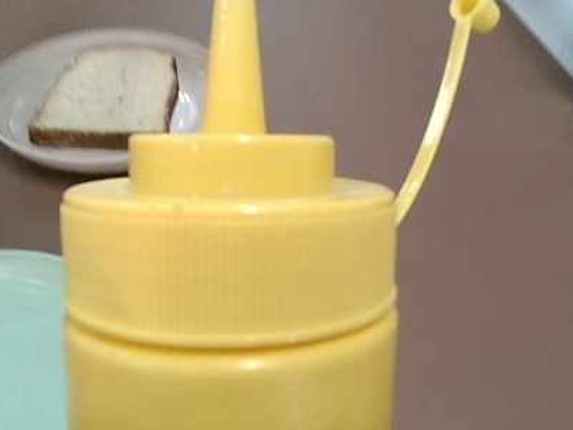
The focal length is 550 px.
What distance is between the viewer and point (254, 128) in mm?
95

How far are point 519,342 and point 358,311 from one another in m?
0.28

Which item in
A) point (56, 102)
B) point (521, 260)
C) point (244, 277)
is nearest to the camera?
point (244, 277)

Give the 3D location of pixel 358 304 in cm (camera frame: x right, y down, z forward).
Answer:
(1.1, 1.4, 8.3)

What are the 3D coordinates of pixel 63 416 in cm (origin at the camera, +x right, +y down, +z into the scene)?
(-11.0, 9.9, 26.6)

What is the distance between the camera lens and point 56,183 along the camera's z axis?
1.312ft

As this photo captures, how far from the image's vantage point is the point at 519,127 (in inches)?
19.55

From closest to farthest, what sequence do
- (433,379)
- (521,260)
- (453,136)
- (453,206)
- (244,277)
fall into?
(244,277), (433,379), (521,260), (453,206), (453,136)

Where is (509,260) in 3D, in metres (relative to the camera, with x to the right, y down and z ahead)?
(0.154, 0.031, 0.376)

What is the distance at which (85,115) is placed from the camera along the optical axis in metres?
0.43

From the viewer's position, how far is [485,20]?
0.499 feet

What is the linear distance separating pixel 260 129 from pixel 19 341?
257 mm

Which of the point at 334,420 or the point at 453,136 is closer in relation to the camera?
the point at 334,420

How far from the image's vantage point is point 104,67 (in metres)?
0.49

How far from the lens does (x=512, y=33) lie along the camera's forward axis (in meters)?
0.64

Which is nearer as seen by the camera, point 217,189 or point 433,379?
point 217,189

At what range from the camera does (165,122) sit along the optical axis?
434mm

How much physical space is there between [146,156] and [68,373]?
3.9cm

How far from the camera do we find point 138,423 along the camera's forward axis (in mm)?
80

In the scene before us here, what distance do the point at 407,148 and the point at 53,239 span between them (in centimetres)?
28.4

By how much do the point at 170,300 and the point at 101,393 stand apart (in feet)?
0.07

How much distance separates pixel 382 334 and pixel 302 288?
2.0 centimetres
